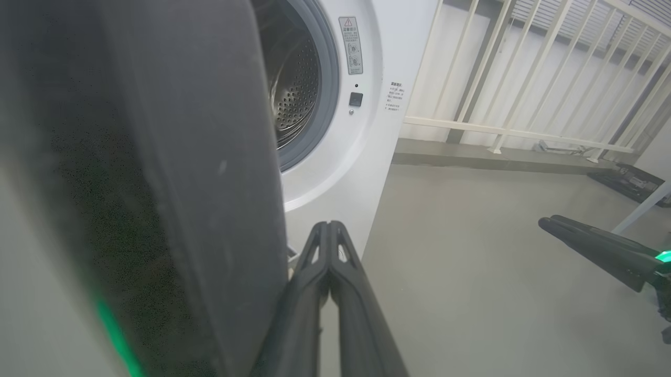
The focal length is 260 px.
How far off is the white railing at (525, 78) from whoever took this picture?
57.9 in
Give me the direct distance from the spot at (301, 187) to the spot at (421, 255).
19.6 in
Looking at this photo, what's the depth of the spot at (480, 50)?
50.9 in
